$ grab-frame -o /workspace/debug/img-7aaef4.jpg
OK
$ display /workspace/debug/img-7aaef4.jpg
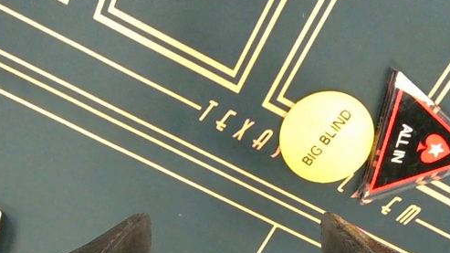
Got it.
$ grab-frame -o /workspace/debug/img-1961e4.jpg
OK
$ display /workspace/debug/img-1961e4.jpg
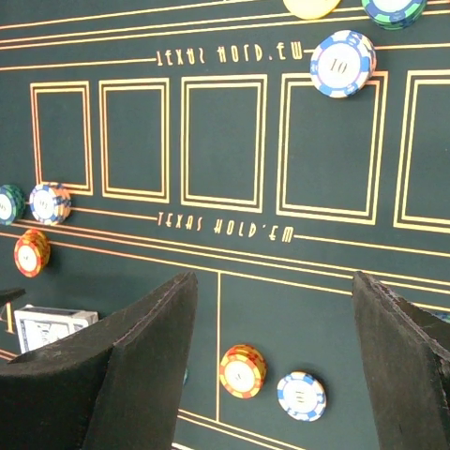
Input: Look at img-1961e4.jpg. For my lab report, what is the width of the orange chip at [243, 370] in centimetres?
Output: 4.3 centimetres
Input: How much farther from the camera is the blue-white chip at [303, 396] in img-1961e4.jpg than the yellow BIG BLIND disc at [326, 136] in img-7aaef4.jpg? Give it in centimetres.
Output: 12.9 centimetres
